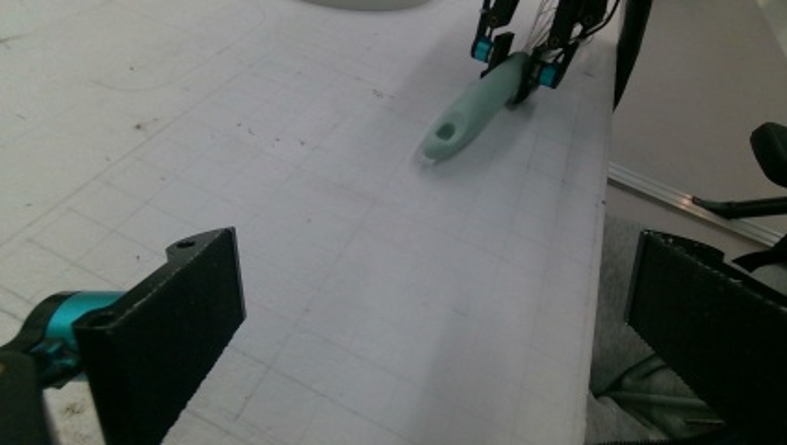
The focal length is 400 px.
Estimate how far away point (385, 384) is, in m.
0.159
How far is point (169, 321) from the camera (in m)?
0.066
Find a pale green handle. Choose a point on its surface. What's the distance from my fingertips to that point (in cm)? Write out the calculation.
Where the fingertips would meet: at (428, 249), depth ≈ 11.4 cm
Pale green handle: at (470, 112), depth ≈ 25.1 cm
Forward = object depth - fingertip depth = 25.1 - 11.4 = 13.7 cm
Right of the fingertips ≈ 3.8 cm
Down from the fingertips ≈ -7.7 cm
Distance = √(forward² + right² + down²) = √(13.7² + 3.8² + (-7.7)²) = 16.2 cm
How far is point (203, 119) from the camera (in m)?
0.235
